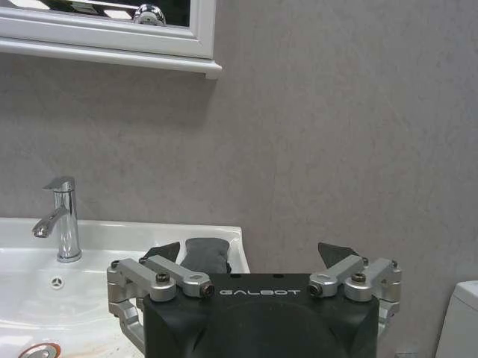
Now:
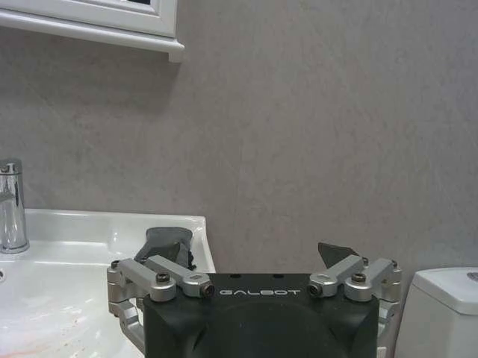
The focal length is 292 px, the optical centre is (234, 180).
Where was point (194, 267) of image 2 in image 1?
hidden
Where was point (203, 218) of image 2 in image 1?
[239, 228]
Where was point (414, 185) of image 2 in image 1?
[457, 193]
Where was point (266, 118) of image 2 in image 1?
[300, 129]
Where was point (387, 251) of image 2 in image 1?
[425, 262]
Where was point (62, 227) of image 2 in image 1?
[109, 237]
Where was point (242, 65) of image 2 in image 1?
[277, 78]
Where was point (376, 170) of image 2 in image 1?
[415, 179]
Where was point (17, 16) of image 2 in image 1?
[72, 50]
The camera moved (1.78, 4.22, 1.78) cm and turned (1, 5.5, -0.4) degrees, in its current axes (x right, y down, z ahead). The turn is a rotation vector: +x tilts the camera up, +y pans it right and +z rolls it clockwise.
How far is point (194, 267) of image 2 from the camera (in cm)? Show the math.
In image 1: hidden, so can't triangulate
Depth ≈ 56.2 cm
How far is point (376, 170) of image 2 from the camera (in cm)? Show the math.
In image 1: (415, 179)
Lens distortion: small
Without the rotation = (415, 179) rotated by (-1, -5.5, 0.4) degrees = (378, 185)
Shift in y = 185 - 170 = 15 px
Pixels from centre = 185 - 180 = 5 px
Depth = (focal length * move down - pixels from centre * move ahead) / shift = (292 * 4.22 - 5 * 1.78) / 15 = (1232.24 - 8.9) / 15 = 1223.34 / 15 = 81.6 cm
